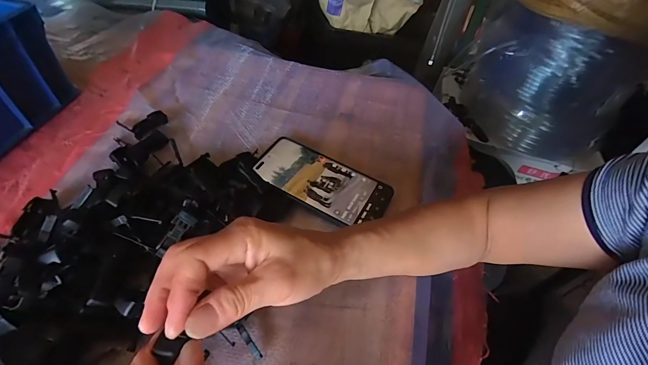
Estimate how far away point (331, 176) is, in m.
0.378
